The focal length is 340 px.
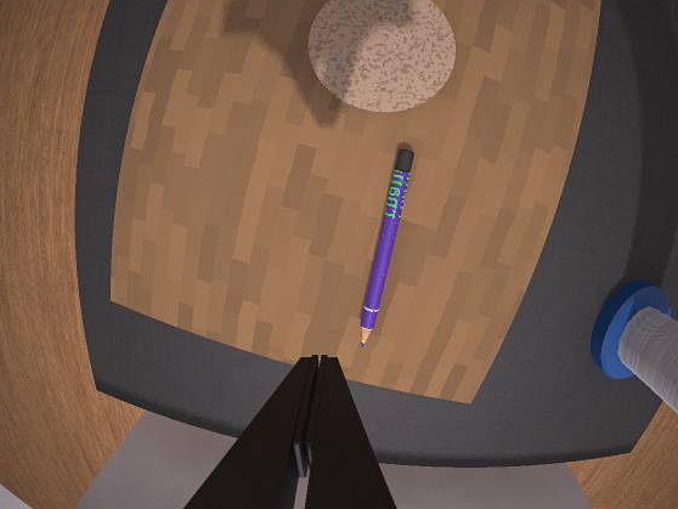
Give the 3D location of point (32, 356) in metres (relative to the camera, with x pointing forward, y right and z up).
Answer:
(1.428, -1.897, -0.597)

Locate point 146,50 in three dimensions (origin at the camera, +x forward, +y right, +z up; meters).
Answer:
(0.191, -0.142, 0.149)

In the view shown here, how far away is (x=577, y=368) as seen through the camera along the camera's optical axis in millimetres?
234

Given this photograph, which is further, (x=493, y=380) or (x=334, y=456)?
(x=493, y=380)

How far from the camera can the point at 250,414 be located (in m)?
0.260

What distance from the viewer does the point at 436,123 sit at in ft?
0.642

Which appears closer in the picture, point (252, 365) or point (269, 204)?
point (269, 204)

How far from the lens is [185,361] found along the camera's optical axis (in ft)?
0.821

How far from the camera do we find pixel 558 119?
18.7 centimetres

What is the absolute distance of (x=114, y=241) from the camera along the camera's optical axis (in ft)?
0.747

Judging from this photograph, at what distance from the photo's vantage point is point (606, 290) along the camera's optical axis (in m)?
0.215

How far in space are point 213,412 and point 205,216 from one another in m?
0.169

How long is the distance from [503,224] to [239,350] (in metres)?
0.210

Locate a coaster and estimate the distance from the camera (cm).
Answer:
[382, 47], 18.2 cm

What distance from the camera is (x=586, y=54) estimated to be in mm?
172

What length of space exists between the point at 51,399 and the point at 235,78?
244.3 cm

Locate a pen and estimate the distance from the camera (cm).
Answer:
(386, 242), 20.6 cm

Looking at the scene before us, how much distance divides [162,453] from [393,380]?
31.6 cm

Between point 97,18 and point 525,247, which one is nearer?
point 525,247
